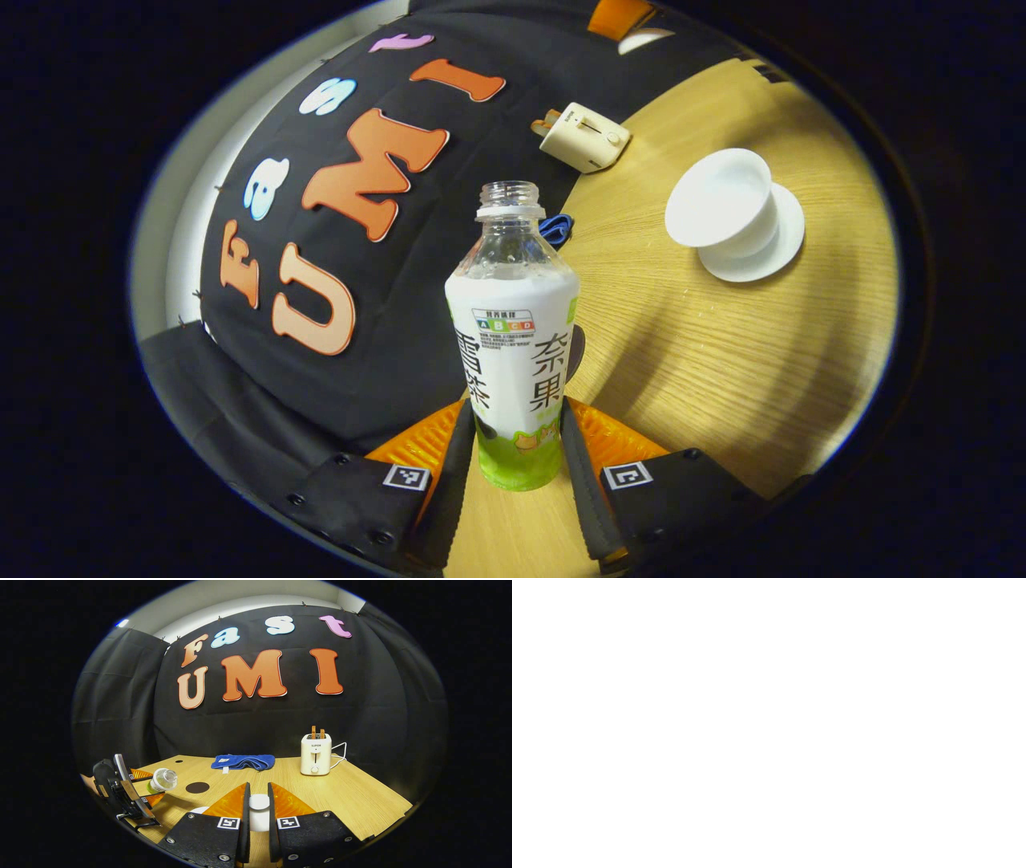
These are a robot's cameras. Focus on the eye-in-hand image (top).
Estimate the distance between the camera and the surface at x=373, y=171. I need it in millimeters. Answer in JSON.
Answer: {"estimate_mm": 476}
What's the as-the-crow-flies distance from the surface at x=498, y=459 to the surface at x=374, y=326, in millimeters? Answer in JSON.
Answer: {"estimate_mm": 566}
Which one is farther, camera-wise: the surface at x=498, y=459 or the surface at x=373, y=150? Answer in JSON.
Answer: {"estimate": "surface at x=373, y=150"}
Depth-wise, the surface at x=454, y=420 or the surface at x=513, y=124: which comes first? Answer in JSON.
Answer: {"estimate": "surface at x=454, y=420"}
